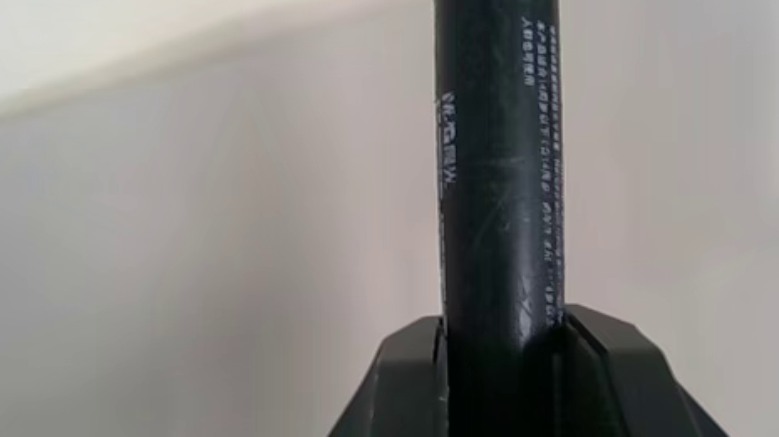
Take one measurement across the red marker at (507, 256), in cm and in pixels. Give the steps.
Physical size ~ 1.7 cm
Endpoints: (441, 258), (563, 255)
Apparent size = sqrt((563 - 441)**2 + (258 - 255)**2) = 122 px
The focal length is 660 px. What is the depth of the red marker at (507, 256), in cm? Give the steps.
Distance from the camera = focal length * physical size / apparent size = 660 * 1.7 / 122 = 9.2 cm
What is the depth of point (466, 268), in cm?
8.9
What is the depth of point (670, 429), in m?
0.07
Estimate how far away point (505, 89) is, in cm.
8.7
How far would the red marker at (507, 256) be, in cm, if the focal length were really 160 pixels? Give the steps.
Distance from the camera = focal length * physical size / apparent size = 160 * 1.7 / 122 = 2.2 cm
